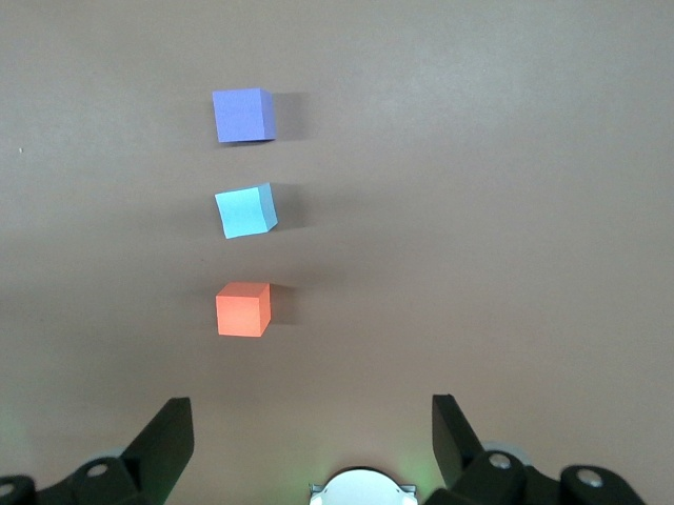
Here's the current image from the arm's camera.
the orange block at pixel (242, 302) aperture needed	7.4 cm
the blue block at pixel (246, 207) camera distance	51.0 cm
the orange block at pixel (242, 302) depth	57.0 cm
